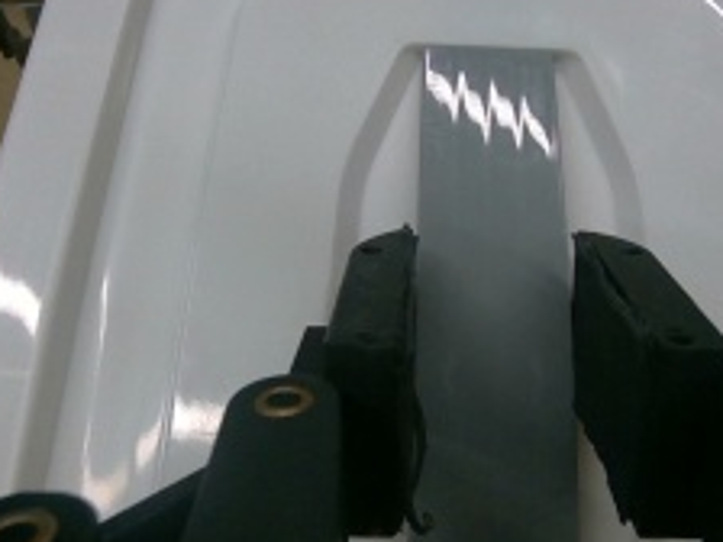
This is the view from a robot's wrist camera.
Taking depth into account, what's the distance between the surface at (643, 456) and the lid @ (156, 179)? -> 11 cm
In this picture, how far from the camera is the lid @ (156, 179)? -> 14 cm
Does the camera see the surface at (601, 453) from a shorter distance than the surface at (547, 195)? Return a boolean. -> True
